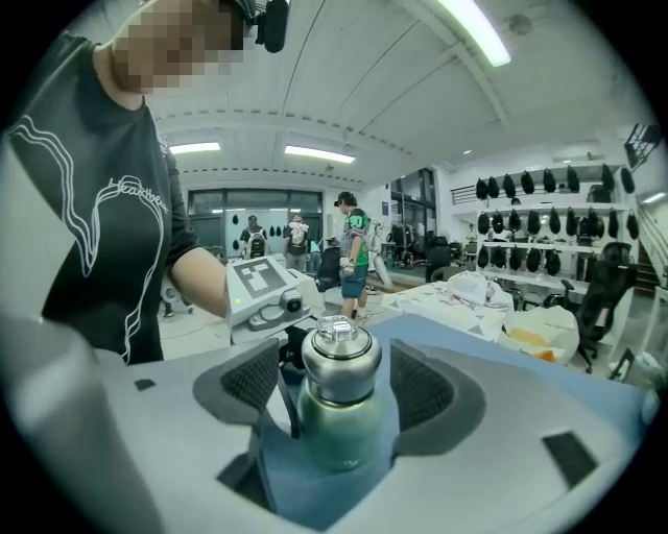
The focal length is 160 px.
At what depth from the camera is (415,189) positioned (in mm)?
5227

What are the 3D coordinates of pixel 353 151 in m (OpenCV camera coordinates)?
(0.374, -2.173, 2.617)

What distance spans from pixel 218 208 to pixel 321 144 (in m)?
2.843

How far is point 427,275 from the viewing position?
2301 millimetres

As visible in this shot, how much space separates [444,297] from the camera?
0.843m

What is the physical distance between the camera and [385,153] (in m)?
2.608

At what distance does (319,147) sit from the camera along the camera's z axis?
2470 millimetres

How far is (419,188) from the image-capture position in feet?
17.342

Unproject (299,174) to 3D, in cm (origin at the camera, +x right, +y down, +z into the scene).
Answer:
(-85.8, -224.7, 354.0)

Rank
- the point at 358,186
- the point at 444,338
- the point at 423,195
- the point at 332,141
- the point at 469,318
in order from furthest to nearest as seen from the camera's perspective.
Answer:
the point at 423,195
the point at 358,186
the point at 332,141
the point at 469,318
the point at 444,338

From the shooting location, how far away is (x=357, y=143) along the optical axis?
2151 millimetres

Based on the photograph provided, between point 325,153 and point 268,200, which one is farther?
point 268,200

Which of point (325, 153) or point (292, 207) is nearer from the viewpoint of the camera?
point (325, 153)

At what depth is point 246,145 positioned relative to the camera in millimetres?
2109

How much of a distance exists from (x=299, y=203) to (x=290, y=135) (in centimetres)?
205.7

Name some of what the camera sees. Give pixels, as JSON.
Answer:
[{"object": "steel lid", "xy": [338, 361]}]

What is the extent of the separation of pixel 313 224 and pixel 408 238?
10.324 ft

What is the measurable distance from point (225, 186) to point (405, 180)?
221.66 inches
